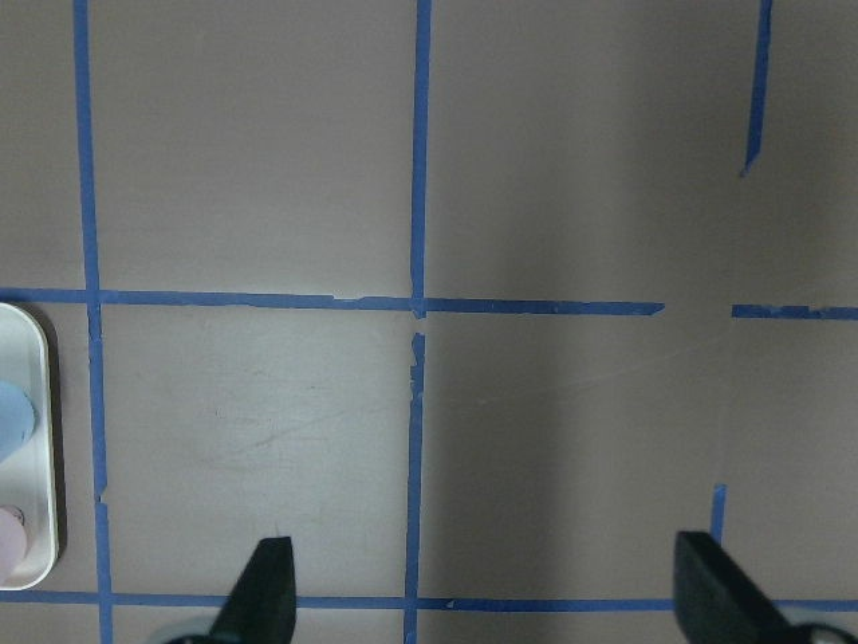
Prompt: Should the jaws be shifted right to match up with the cup seen at column 16, row 408?
Response: Nope

Prompt: What is the remaining forward travel for the fingers to reach the cup seen at column 16, row 408? In cm, please.
Response: To be level with the cup seen at column 16, row 408, the gripper must still advance 28.3 cm.

